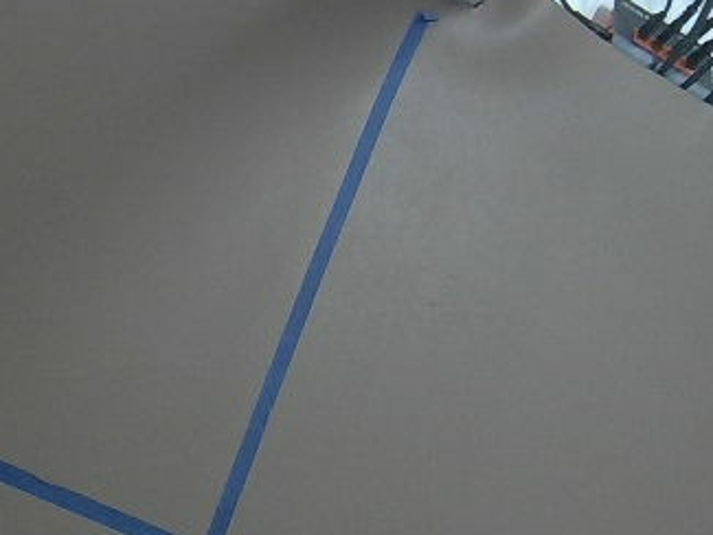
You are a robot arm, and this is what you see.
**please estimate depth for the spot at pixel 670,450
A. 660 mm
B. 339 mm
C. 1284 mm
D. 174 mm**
A

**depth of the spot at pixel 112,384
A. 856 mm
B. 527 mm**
B

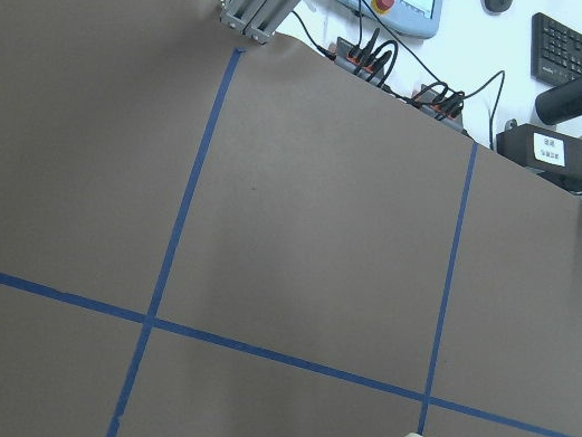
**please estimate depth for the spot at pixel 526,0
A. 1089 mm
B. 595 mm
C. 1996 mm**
A

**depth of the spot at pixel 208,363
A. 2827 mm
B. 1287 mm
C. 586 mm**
C

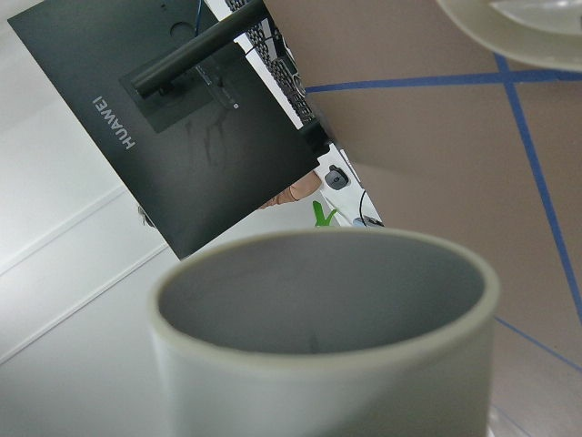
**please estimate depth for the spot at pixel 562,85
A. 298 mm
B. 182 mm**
A

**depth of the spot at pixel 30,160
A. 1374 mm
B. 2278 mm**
B

